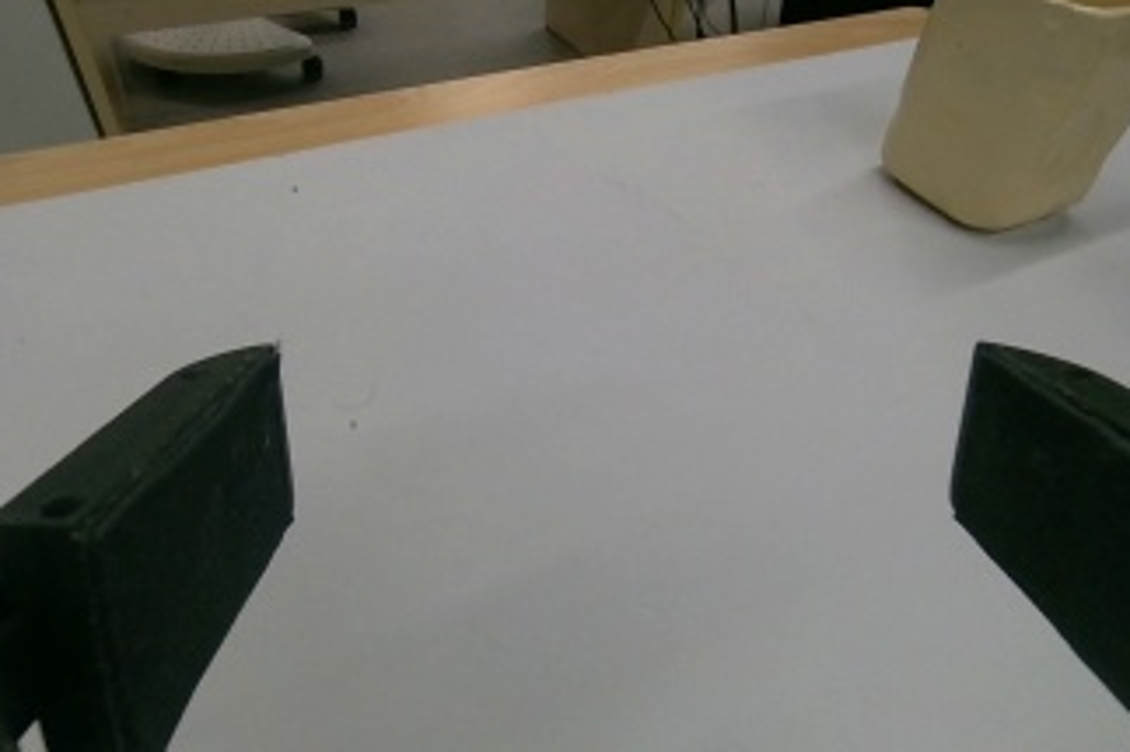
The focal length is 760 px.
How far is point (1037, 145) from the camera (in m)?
0.33
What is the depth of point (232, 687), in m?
0.20
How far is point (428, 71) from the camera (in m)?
1.87
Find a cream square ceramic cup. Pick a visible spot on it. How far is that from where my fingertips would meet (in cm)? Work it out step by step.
Where the fingertips would meet: at (607, 383), depth ~ 11.4 cm
Cream square ceramic cup: at (1054, 26), depth ~ 30.2 cm
Forward = object depth - fingertip depth = 30.2 - 11.4 = 18.8 cm
Right of the fingertips ~ 19.6 cm
Down from the fingertips ~ -13.1 cm
Total distance = sqrt(forward**2 + right**2 + down**2) = sqrt(18.8**2 + 19.6**2 + (-13.1)**2) = 30.2 cm
